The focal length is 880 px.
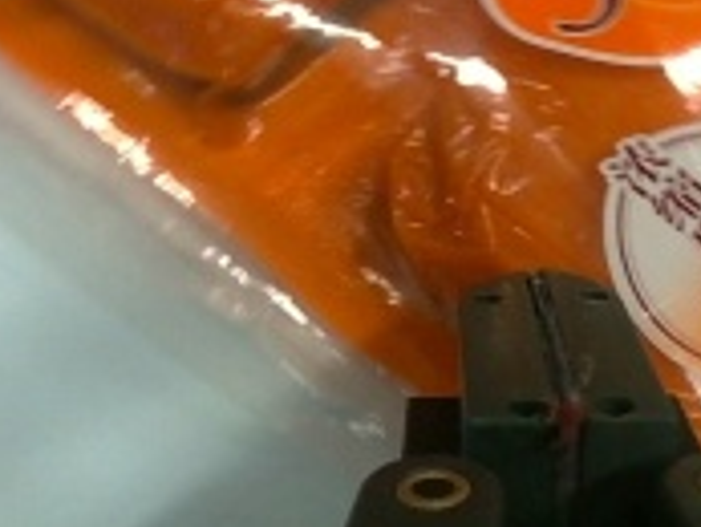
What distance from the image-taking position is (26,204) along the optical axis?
0.127 meters

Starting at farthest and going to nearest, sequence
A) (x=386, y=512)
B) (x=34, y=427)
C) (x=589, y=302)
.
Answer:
(x=34, y=427), (x=589, y=302), (x=386, y=512)

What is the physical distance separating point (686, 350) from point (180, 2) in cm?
7.0

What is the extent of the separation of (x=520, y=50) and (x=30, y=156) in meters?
0.069

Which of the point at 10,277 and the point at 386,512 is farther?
the point at 10,277

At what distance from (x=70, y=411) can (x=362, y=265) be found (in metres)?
0.044

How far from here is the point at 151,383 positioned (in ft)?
0.385

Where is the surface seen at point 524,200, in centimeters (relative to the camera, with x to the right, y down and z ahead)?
(2.0, -0.7, 10.0)

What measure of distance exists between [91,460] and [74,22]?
53mm

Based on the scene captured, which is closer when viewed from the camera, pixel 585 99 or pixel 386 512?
pixel 386 512

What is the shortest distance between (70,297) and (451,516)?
0.239 ft

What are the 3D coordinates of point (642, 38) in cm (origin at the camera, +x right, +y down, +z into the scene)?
(3.7, -2.8, 11.0)

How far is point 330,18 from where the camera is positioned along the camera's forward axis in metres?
0.107

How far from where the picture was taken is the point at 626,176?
3.94 inches

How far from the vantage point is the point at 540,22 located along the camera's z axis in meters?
0.109

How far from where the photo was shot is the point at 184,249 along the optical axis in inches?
4.24

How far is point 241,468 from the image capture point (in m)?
0.114

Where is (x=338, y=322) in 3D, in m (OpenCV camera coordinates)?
(-0.001, 0.007, 0.098)

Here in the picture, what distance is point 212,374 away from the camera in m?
0.118

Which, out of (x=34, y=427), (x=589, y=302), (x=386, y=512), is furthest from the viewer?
(x=34, y=427)

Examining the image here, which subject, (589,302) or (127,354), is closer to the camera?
(589,302)

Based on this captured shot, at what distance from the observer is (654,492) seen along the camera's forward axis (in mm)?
69
